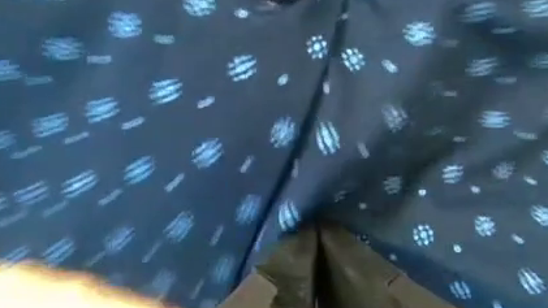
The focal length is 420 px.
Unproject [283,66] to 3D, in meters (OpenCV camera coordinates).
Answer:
(0.003, -0.025, 0.122)

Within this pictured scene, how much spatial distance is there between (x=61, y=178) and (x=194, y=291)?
0.049 meters

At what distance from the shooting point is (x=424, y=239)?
12.5cm

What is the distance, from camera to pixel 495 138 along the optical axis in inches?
5.22

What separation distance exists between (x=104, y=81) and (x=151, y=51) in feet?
0.052

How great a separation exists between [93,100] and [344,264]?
8.5 centimetres

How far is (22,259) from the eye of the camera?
11.8cm

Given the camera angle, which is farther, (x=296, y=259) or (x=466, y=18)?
(x=466, y=18)

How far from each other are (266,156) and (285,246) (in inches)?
1.64

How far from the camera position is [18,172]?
12.0cm

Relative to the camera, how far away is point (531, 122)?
134 mm

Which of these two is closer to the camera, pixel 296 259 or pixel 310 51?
pixel 296 259

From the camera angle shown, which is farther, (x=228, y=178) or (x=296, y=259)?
(x=228, y=178)

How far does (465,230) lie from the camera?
12.8cm

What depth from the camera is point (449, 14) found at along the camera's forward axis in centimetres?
12.6

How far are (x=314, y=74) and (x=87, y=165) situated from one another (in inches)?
2.73

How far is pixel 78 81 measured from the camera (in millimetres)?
121

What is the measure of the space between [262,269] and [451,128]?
8.5 cm

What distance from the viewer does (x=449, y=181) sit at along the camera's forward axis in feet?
0.434

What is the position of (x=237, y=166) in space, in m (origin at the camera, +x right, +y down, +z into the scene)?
(-0.010, 0.004, 0.121)

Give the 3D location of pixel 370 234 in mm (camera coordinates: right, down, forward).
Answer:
(29, 24, 124)
